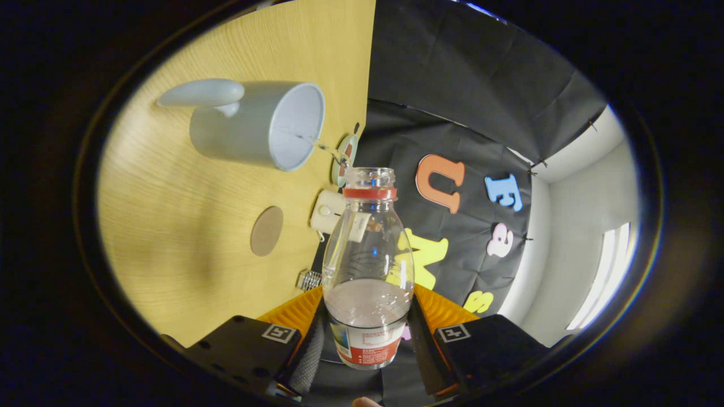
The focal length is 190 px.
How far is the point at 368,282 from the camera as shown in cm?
9.7

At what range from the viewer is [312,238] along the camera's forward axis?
589 mm

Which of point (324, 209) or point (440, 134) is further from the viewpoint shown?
point (440, 134)

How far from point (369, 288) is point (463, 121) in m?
1.319

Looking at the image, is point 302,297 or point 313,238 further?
point 313,238

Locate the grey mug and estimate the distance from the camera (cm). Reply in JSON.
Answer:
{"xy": [254, 125], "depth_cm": 6.9}

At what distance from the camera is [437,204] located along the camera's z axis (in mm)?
945

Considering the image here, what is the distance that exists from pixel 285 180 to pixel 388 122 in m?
0.884

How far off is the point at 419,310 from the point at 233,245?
0.255 metres

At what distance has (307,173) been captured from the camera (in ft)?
1.331

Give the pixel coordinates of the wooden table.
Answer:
(169, 225)

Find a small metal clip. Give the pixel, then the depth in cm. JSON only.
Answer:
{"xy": [310, 280], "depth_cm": 55.4}

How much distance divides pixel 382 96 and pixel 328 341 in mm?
1691

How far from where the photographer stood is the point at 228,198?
184mm

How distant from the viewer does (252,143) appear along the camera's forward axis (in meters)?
0.076

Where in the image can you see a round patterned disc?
(344, 155)

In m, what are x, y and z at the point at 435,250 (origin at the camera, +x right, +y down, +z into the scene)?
(0.356, 0.241, 0.906)

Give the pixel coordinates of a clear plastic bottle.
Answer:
[368, 254]

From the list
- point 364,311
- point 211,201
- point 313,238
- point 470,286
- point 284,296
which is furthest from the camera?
point 470,286

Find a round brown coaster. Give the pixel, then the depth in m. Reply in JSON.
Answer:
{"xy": [266, 230], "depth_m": 0.299}

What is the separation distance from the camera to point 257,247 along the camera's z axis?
0.918ft

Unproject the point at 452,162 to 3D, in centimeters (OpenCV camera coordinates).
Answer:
(51.2, -33.2, 100.3)

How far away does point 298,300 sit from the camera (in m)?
0.108
